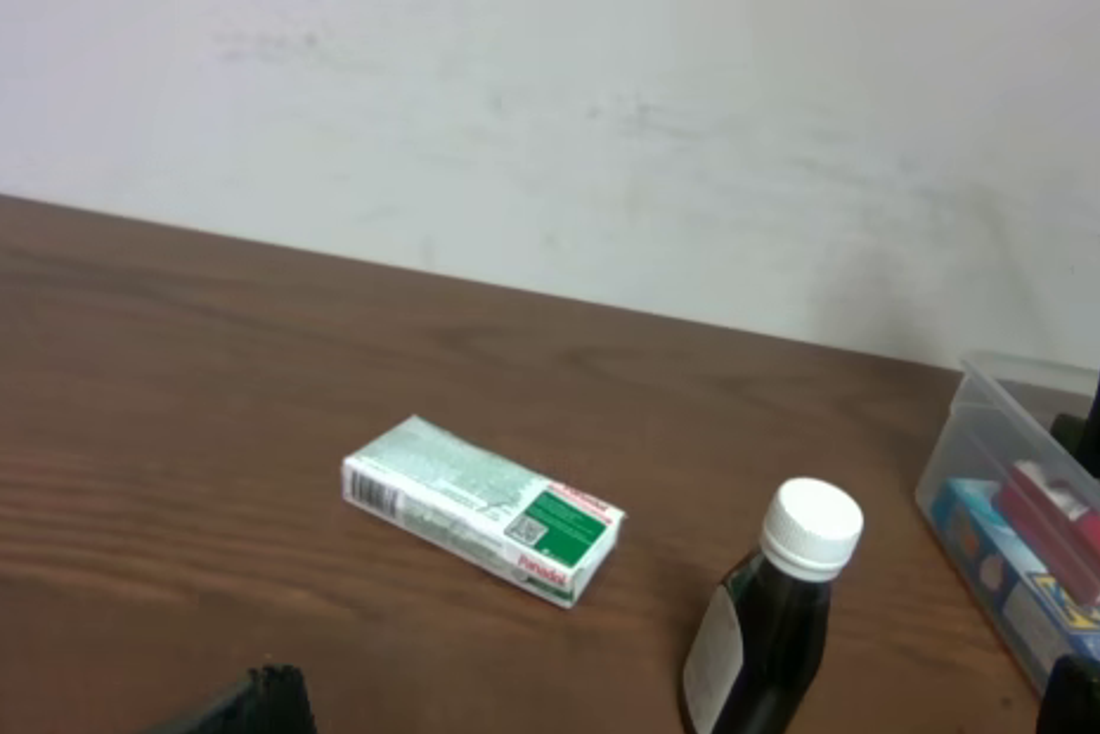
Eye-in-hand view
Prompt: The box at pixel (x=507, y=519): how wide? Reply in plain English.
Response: Looks like 5 centimeters.

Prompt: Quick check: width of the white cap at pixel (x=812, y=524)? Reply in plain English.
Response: 3 centimeters or so.

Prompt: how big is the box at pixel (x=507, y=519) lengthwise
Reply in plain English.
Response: around 12 centimeters

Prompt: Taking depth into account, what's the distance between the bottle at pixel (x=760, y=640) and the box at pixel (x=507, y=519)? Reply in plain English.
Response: That's roughly 13 centimeters.

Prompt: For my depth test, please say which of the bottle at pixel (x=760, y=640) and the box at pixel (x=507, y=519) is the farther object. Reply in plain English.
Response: That would be the box.

